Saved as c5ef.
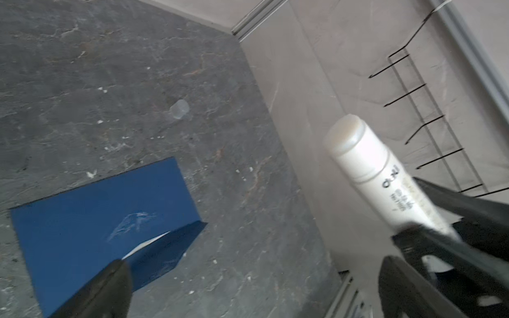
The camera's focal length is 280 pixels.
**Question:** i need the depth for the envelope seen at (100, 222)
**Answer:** Roughly 35.1 cm from the viewpoint.

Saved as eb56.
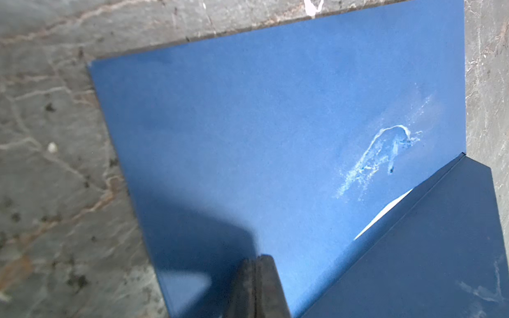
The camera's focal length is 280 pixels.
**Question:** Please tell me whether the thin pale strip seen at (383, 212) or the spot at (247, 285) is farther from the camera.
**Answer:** My answer is the thin pale strip seen at (383, 212).

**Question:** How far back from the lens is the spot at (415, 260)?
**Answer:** It's 13.9 cm away.

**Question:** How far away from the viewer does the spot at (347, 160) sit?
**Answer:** Roughly 12.6 cm.

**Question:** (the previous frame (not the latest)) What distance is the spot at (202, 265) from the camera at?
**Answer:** The depth is 44.4 cm.

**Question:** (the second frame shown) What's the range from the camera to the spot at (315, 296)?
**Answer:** Close to 12.7 cm.

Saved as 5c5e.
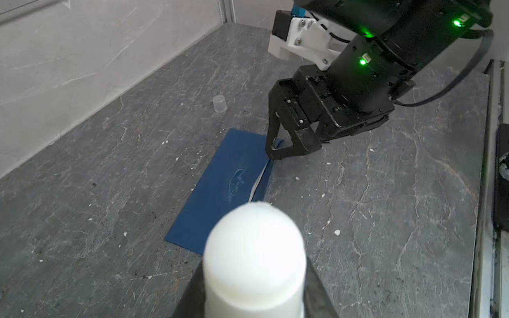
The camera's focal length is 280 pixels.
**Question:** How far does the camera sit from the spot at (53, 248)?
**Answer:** Approximately 42.0 cm.

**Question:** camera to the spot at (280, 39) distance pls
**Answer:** 29.0 cm.

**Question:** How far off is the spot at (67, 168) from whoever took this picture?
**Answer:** 51.4 cm.

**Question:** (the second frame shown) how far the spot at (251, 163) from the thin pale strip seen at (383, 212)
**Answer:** Looks like 9.0 cm.

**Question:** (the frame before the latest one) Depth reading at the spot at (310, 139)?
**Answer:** About 11.0 cm.

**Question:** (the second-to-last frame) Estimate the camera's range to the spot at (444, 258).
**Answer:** The camera is 13.8 cm from the spot at (444, 258).

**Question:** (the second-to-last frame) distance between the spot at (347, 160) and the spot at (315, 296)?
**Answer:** ~5.6 cm

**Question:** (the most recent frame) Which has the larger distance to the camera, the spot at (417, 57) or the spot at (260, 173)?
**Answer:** That would be the spot at (260, 173).

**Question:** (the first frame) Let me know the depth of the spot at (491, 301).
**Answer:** Around 15.4 cm.

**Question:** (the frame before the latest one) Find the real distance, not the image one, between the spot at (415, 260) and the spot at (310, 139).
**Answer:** About 8.0 cm apart.

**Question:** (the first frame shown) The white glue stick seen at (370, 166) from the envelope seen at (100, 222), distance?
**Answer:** Close to 33.6 cm.

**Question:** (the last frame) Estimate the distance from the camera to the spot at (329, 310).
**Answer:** Its depth is about 7.8 cm.

